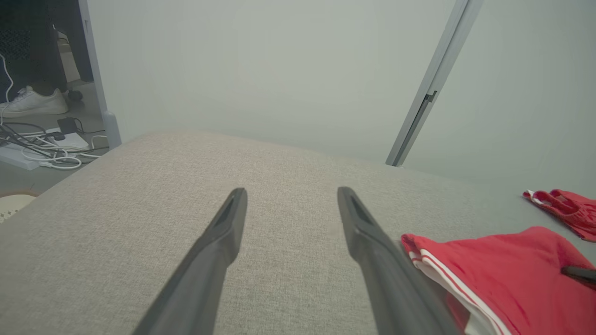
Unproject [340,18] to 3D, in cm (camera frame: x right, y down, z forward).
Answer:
(10.9, -41.3, 58.0)

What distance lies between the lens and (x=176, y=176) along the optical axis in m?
0.314

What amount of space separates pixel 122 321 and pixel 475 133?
0.944 m

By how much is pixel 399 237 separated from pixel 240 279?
0.633 ft

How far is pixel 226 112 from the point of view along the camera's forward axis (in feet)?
2.371

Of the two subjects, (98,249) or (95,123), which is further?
(95,123)

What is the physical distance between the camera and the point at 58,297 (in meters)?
0.167

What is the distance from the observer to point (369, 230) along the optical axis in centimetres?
7.8

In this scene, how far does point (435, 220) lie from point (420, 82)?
50.1cm

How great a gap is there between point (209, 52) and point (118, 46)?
0.887ft

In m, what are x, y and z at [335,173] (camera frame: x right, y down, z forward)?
(0.066, -0.007, 0.399)

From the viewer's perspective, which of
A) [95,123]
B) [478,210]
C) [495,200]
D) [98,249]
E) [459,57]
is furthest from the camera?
[95,123]

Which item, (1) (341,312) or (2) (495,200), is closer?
(1) (341,312)

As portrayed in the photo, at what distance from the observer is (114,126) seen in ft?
2.529

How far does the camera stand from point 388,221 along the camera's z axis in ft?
0.989

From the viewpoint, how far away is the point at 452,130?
729mm

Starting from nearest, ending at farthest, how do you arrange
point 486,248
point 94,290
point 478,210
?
point 94,290 < point 486,248 < point 478,210

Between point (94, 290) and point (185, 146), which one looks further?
point (185, 146)

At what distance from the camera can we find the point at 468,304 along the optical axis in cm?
19.4

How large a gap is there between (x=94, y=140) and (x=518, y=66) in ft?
5.376

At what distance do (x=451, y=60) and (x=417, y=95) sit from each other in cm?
12.4

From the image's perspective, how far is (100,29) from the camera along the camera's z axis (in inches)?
23.87

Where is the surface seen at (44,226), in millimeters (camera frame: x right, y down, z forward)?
(-258, 50, 218)
